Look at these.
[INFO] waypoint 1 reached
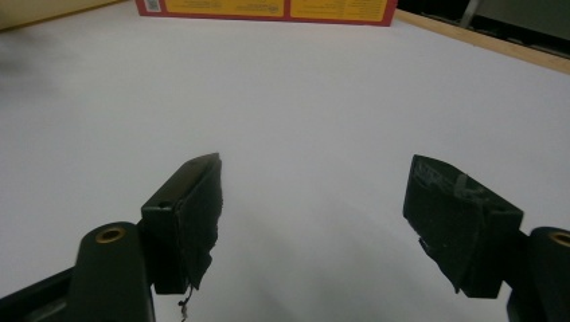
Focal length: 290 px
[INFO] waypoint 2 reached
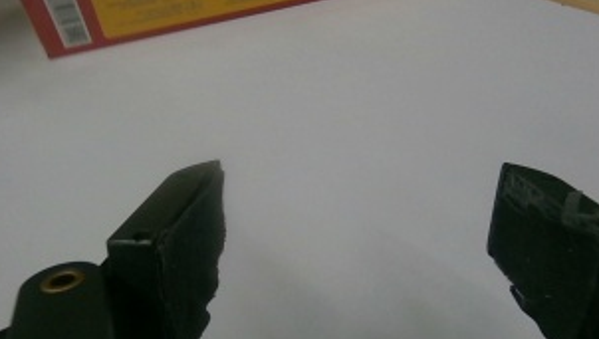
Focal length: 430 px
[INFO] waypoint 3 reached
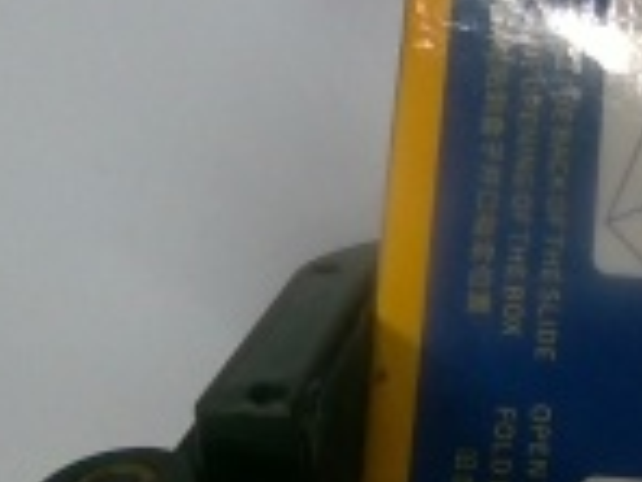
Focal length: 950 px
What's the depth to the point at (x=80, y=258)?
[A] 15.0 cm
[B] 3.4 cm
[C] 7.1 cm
[A]

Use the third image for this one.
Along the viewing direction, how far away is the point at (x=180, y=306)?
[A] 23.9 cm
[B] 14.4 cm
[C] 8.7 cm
[B]

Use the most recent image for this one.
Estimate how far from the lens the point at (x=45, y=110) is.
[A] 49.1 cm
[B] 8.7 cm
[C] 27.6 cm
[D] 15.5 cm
[D]

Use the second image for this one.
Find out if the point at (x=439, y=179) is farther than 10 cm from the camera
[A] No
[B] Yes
[B]

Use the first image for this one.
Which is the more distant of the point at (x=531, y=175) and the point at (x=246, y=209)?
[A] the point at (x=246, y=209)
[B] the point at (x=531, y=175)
[B]

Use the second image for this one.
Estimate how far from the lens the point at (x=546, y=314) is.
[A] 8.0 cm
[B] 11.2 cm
[A]

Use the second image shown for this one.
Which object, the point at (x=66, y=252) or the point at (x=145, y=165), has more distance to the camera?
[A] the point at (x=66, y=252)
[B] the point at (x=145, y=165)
[B]

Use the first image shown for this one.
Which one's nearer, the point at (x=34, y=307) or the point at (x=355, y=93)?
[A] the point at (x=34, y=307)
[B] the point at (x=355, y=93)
[A]

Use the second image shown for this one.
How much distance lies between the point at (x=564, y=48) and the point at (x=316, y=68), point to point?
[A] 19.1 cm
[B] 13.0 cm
[A]

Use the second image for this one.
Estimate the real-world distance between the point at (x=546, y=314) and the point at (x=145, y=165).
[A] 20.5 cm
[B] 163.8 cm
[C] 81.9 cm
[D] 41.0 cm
[A]

